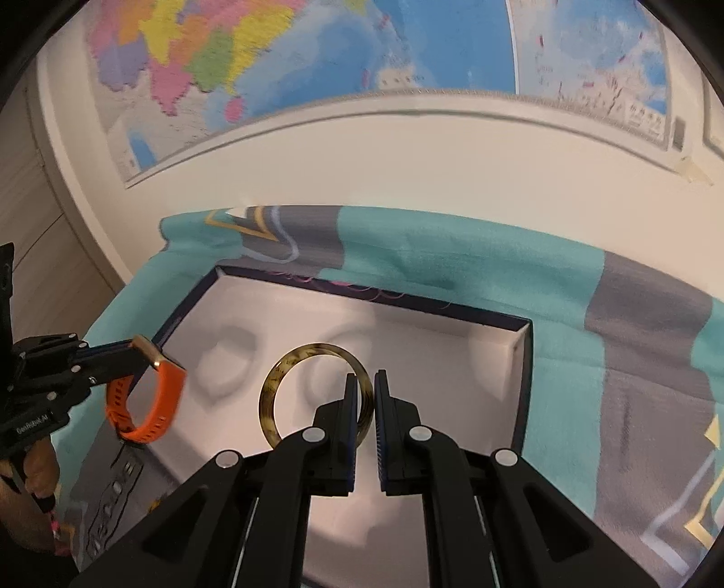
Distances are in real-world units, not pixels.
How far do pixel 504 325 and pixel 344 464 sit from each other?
0.143 meters

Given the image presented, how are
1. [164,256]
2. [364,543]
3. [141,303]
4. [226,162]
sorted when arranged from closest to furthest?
[364,543], [226,162], [141,303], [164,256]

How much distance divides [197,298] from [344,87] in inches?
9.70

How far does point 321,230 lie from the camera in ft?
0.918

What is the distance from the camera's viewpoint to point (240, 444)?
0.164 m

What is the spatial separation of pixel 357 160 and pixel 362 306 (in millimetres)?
136

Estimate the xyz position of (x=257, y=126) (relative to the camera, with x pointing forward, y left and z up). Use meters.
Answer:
(0.233, 0.114, 0.200)

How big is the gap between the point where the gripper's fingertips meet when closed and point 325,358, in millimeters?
76

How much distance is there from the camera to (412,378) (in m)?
0.178

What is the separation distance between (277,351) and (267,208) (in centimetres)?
18.9

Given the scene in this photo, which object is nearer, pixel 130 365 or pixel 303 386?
pixel 130 365

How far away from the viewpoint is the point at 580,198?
156mm

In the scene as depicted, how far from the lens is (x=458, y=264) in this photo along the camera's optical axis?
0.234 meters

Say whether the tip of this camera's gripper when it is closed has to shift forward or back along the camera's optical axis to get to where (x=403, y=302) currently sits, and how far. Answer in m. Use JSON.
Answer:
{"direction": "forward", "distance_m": 0.065}

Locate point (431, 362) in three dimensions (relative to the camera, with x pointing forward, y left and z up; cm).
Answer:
(18.2, -4.6, -3.4)

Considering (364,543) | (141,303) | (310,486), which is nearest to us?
(310,486)

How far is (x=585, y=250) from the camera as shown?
174mm

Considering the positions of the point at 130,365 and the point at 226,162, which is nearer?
the point at 130,365

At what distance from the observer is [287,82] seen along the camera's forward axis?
183 mm

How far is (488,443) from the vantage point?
0.140 metres

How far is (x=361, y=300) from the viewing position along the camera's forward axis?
0.210 metres

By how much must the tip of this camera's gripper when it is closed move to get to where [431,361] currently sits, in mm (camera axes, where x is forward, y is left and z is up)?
(54, -45, 3)

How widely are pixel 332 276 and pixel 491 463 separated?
22.0 cm

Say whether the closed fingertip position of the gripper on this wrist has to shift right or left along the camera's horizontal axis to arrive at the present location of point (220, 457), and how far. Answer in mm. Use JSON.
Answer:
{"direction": "left", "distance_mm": 42}

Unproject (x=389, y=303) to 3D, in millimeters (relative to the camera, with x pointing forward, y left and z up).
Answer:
(200, -19, 7)

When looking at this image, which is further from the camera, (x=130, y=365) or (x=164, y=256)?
(x=164, y=256)

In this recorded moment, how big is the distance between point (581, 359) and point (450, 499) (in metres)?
0.166
